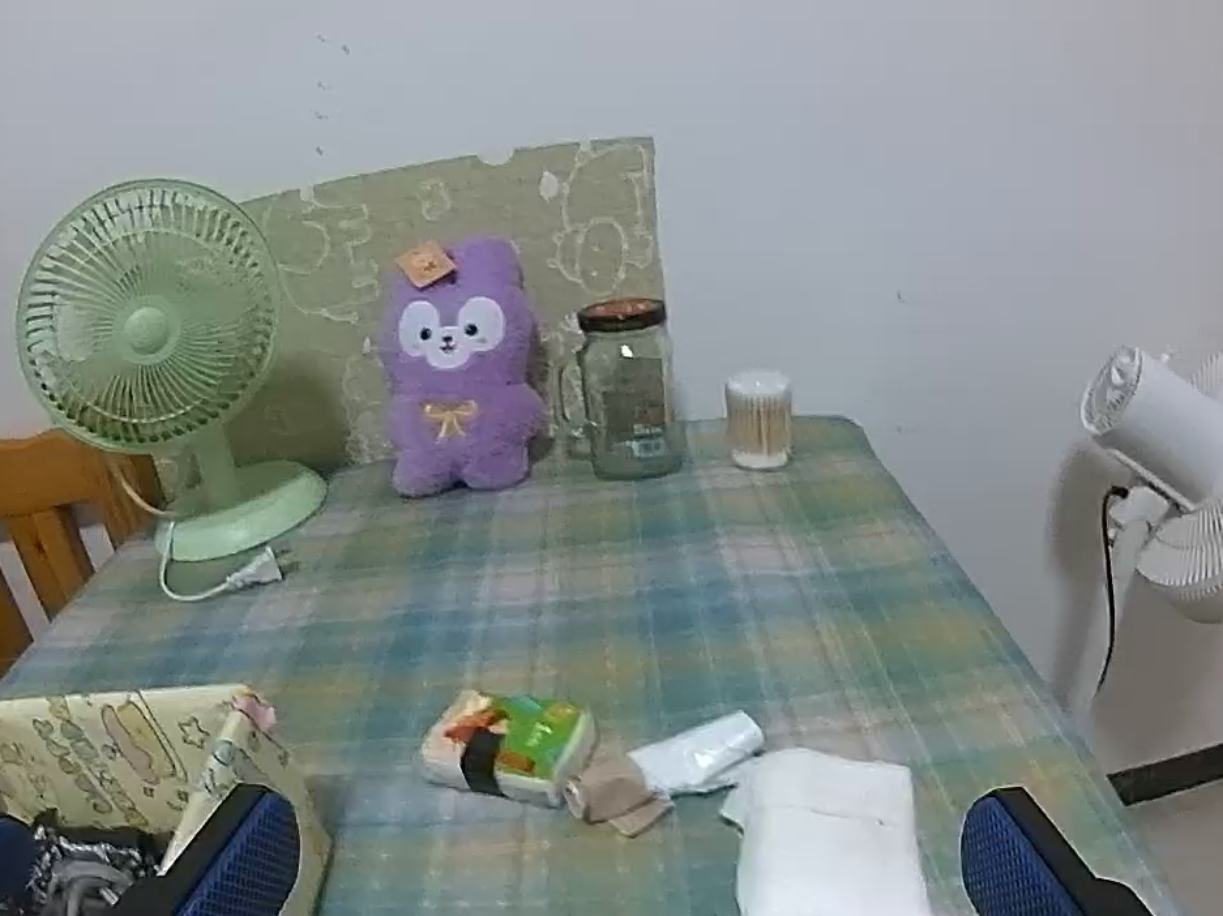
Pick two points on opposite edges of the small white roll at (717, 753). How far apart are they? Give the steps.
Physical size ≈ 5.9 cm
Edges: (645, 781), (764, 736)
Size in pixels = √((764 − 645)² + (781 − 736)²) = 127 px
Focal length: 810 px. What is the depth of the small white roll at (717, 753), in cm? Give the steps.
Depth = focal length × physical size ÷ size in pixels = 810 × 5.9 ÷ 127 = 37.6 cm
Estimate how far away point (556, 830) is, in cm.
34.8
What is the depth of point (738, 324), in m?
0.73
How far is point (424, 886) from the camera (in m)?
0.32
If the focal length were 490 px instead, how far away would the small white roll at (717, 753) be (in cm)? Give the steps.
Depth = focal length × physical size ÷ size in pixels = 490 × 5.9 ÷ 127 = 22.8 cm
